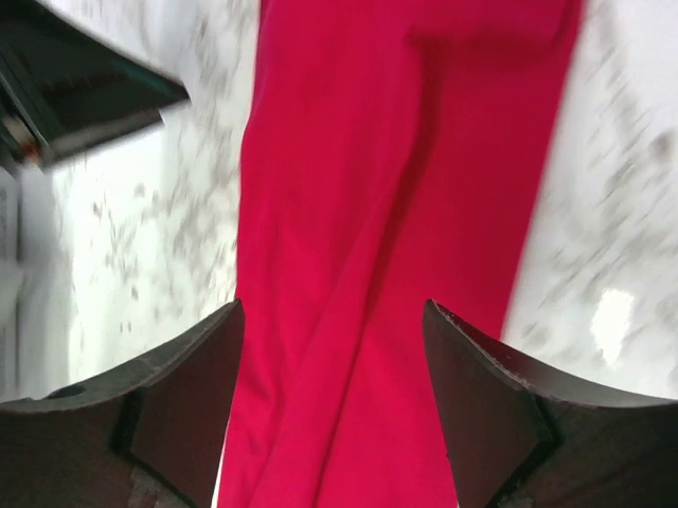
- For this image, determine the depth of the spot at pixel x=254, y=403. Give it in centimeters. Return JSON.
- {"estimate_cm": 30.2}
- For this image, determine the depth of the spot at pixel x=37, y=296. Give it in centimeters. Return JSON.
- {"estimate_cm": 44.3}
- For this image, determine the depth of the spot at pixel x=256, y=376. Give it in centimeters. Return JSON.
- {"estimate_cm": 30.3}
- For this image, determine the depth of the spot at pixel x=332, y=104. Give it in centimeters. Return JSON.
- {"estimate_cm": 25.7}
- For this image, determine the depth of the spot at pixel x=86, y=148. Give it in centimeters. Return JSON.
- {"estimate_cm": 25.7}
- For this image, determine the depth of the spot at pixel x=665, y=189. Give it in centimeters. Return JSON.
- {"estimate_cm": 18.9}
